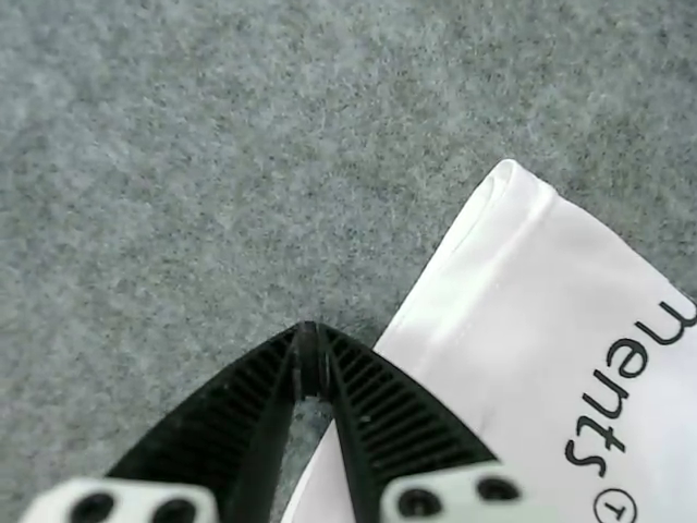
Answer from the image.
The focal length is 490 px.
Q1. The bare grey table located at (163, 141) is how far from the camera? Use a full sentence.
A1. The bare grey table located at (163, 141) appears at a camera distance of 14.4 centimetres.

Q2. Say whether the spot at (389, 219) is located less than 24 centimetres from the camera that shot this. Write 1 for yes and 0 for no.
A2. 1

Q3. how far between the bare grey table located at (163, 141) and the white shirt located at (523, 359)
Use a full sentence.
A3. Taking depth into account, the bare grey table located at (163, 141) and the white shirt located at (523, 359) are 11.9 centimetres apart.

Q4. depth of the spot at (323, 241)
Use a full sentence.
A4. In camera coordinates, the spot at (323, 241) has a depth of 14.5 centimetres.

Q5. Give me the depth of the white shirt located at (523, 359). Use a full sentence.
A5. Measured from the camera, the white shirt located at (523, 359) is 13.8 centimetres away.

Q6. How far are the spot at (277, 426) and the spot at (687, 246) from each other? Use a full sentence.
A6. The Euclidean distance from the spot at (277, 426) to the spot at (687, 246) measures 14.0 centimetres.

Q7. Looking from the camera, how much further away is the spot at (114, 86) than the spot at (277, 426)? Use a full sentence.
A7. The difference in camera distance, the spot at (114, 86) minus the spot at (277, 426), is 4.3 centimetres.

